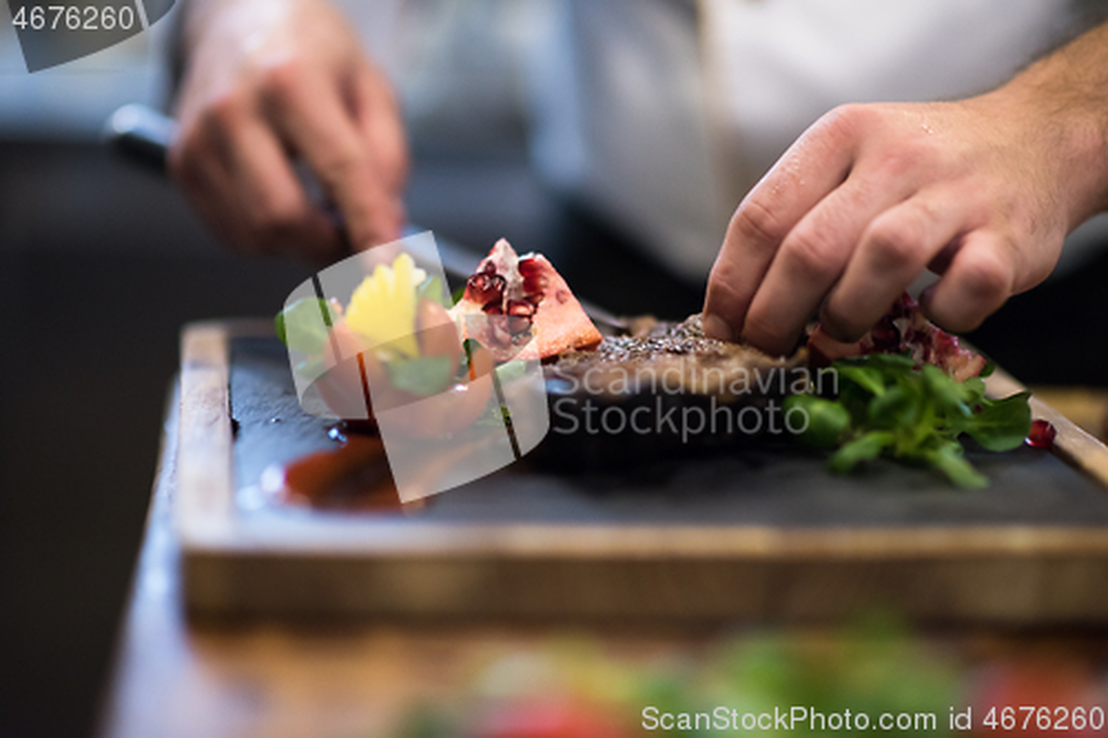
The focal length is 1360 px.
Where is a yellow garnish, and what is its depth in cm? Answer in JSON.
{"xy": [388, 306], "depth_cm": 47.8}
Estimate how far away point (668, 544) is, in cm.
40.5
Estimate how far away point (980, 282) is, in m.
0.477
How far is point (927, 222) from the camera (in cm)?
47.5
